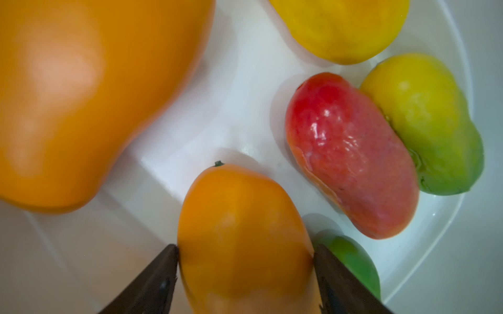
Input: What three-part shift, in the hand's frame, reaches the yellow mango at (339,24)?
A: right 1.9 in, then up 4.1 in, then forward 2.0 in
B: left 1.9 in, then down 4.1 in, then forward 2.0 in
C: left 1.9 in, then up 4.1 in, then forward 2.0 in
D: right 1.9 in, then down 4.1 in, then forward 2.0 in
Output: A
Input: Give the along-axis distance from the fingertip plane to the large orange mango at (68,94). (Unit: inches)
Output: 0.2 in
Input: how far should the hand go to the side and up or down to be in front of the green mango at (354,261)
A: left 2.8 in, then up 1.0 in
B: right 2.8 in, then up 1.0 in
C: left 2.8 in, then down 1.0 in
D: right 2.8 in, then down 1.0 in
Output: D
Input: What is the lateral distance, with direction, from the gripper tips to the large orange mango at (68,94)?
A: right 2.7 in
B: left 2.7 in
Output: B
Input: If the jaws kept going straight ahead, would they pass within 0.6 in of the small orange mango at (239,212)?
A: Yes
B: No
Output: B
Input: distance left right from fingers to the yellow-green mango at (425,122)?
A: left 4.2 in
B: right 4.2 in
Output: B
